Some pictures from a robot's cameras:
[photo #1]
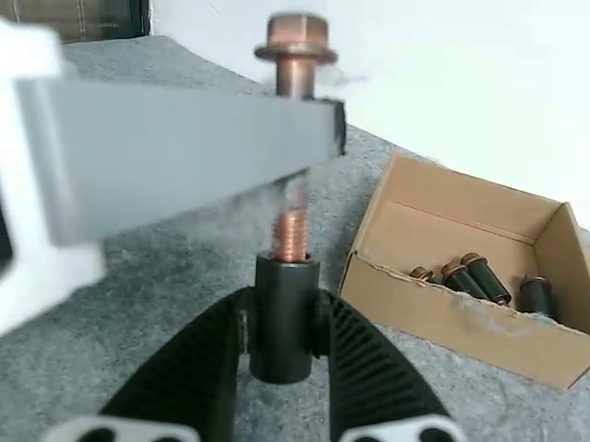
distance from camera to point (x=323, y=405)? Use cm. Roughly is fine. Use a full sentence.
Looking through the camera, point (x=323, y=405) is about 22 cm away.

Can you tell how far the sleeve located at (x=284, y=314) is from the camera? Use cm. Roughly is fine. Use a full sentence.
Along the camera's viewing axis, the sleeve located at (x=284, y=314) is 12 cm out.

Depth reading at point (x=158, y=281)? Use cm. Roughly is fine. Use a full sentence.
Point (x=158, y=281) has a depth from the camera of 27 cm.

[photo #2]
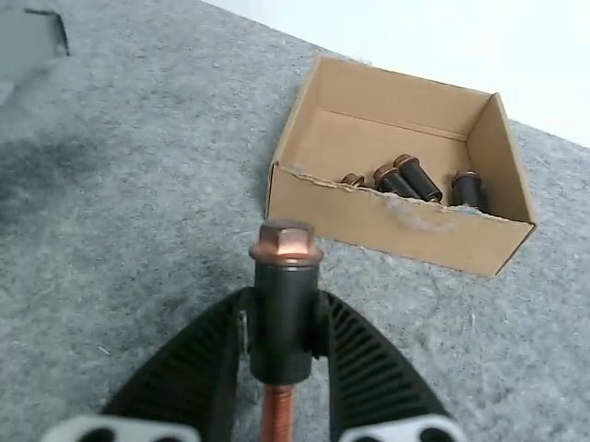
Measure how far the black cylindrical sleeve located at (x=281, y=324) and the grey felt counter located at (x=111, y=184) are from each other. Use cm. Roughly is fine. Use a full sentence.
The black cylindrical sleeve located at (x=281, y=324) and the grey felt counter located at (x=111, y=184) are 20 cm apart.

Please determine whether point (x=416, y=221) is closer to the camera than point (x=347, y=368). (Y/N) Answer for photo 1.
N

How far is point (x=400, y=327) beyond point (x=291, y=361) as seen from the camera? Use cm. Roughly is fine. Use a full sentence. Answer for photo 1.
Subtracting the depth of point (x=291, y=361) from that of point (x=400, y=327) gives 14 cm.

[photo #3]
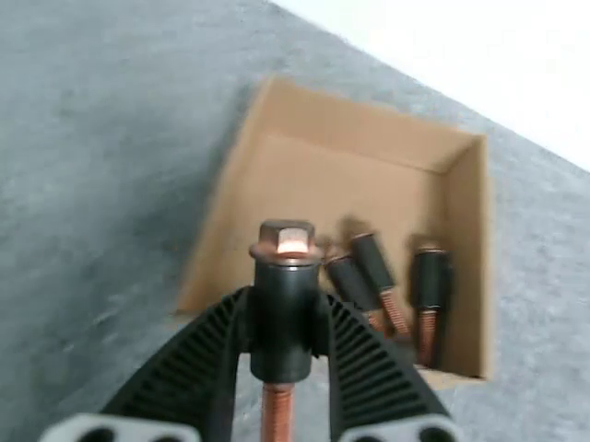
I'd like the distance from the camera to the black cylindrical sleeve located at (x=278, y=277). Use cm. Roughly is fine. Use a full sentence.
In camera coordinates, the black cylindrical sleeve located at (x=278, y=277) has a depth of 11 cm.

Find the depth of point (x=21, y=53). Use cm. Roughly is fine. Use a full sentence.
The distance between the lens and point (x=21, y=53) is 31 cm.

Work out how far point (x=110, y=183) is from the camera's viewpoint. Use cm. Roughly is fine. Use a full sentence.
The estimated depth of point (x=110, y=183) from the camera is 27 cm.

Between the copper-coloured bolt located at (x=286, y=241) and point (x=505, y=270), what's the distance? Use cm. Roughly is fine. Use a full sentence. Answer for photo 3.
The estimated distance from point (x=505, y=270) to the copper-coloured bolt located at (x=286, y=241) is 23 cm.

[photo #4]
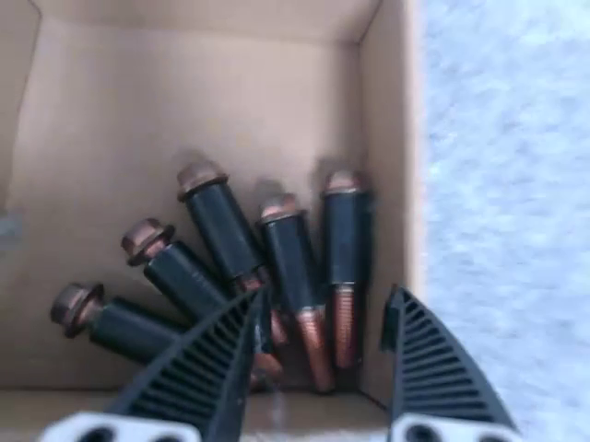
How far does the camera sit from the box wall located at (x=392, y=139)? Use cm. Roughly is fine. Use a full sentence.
The camera depth at the box wall located at (x=392, y=139) is 16 cm.

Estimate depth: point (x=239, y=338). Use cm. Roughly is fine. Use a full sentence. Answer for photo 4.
From the look of it, point (x=239, y=338) is 10 cm from the camera.

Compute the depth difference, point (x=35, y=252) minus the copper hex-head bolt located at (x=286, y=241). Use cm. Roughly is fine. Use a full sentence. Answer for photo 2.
The distance from the camera to point (x=35, y=252) exceeds that to the copper hex-head bolt located at (x=286, y=241) by 12 cm.

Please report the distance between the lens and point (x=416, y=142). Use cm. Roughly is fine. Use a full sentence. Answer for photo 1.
The camera depth at point (x=416, y=142) is 49 cm.

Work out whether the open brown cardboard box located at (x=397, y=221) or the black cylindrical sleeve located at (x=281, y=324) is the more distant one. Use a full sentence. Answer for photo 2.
Of the open brown cardboard box located at (x=397, y=221) and the black cylindrical sleeve located at (x=281, y=324), the camera is farther from the open brown cardboard box.

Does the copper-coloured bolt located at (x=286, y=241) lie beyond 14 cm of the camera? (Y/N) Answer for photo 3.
N

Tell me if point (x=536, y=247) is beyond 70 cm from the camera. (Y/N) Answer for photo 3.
N

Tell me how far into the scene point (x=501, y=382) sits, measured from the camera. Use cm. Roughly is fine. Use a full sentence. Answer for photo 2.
The camera sees point (x=501, y=382) at a depth of 21 cm.

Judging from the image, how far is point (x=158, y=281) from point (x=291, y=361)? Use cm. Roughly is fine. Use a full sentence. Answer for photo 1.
The vector from point (x=158, y=281) to point (x=291, y=361) has a length of 17 cm.

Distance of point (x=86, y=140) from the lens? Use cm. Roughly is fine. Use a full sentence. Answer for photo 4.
The camera depth at point (x=86, y=140) is 17 cm.

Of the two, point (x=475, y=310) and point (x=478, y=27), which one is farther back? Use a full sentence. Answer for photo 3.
For point (x=475, y=310) versus point (x=478, y=27), the deeper object is point (x=478, y=27).

